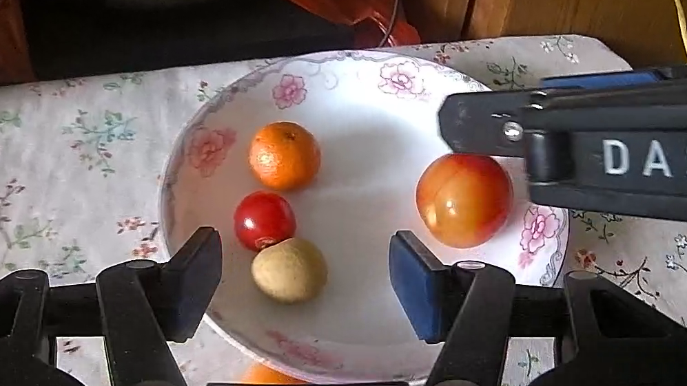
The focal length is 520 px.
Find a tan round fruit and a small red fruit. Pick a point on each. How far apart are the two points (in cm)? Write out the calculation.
Tan round fruit: pixel (290, 269), depth ≈ 19.3 cm
Small red fruit: pixel (264, 221), depth ≈ 21.0 cm
Offset in the image plane ≈ 1.9 cm
Depth offset = 21.0 − 19.3 = 1.7 cm
Straight-line distance = √(offset in the image plane² + depth offset²) = √(1.9² + 1.7²) = 2.5 cm
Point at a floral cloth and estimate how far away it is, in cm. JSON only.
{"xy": [1, 209], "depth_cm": 23.9}
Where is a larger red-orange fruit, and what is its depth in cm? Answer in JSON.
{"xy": [462, 200], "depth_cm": 20.5}
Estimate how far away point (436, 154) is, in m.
0.262
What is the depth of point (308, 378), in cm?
15.9
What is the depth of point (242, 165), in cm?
24.9
